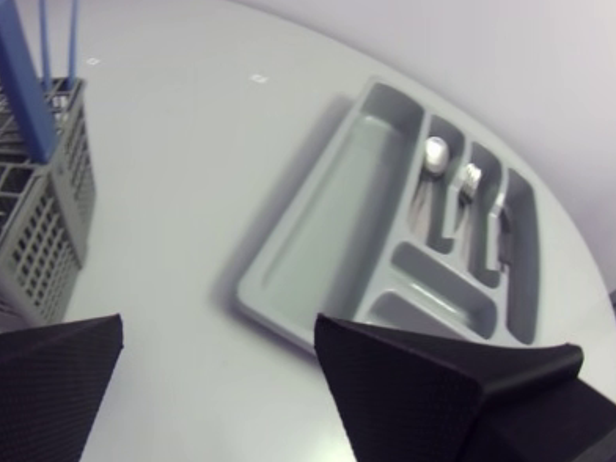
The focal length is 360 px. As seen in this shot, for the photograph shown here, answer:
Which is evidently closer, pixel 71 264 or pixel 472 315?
pixel 71 264

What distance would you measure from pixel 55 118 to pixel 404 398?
209 mm

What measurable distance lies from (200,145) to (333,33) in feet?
1.461

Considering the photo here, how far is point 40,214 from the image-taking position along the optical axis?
0.479 ft

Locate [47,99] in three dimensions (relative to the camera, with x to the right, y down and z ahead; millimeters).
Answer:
(-151, -82, 161)

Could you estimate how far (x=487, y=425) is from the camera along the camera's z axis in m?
0.048

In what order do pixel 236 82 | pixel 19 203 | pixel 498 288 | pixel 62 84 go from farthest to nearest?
pixel 236 82, pixel 498 288, pixel 62 84, pixel 19 203

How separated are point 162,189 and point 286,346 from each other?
0.574 feet

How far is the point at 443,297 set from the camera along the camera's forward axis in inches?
12.52

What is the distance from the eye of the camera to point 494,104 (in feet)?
1.992

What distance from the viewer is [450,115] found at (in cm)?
58.7

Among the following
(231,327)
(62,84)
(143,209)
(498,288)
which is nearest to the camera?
(62,84)

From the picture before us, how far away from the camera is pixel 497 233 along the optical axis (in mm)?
427

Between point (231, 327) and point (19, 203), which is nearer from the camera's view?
point (19, 203)

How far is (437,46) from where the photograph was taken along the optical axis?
0.577 meters

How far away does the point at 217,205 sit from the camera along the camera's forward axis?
310 millimetres

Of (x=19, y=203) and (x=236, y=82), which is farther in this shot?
(x=236, y=82)

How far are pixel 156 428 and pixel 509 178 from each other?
50.2 centimetres

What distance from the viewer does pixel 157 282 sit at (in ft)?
0.824

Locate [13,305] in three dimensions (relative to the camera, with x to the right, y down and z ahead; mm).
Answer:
(-146, 39, 132)

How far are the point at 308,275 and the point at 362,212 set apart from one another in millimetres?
101

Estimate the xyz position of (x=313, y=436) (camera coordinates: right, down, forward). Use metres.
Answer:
(0.011, 0.145, 0.227)

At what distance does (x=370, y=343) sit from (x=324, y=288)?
20.9 centimetres
